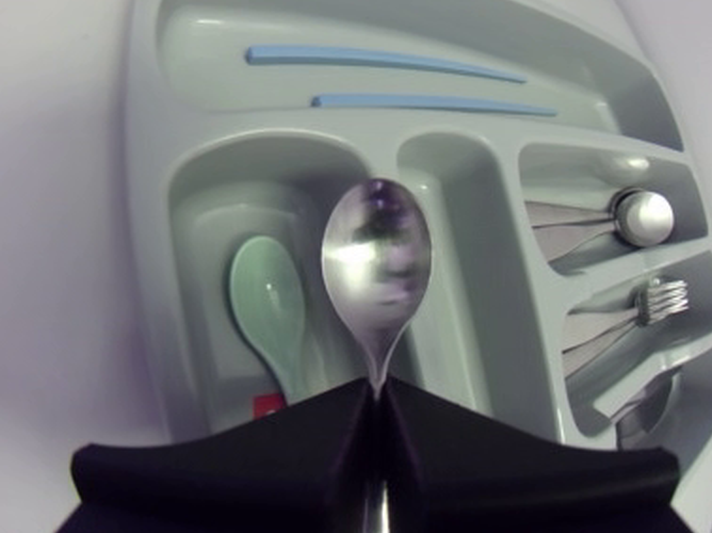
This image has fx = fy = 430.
Question: In a Ken Burns effect going from the pale green spoon at x=270, y=306 to the steel spoon at x=377, y=260, does the view drift left or right?
Answer: Right.

Question: If the picture were mirrored horizontally, on which side of the steel spoon at x=377, y=260 would the pale green spoon at x=270, y=306 show up, right or left?
Answer: Right.

Question: Of the two upright gridlines in a rule-of-thirds overlay, which one, right or left, is closer to the drawer organizer at x=157, y=145?
Answer: Left.

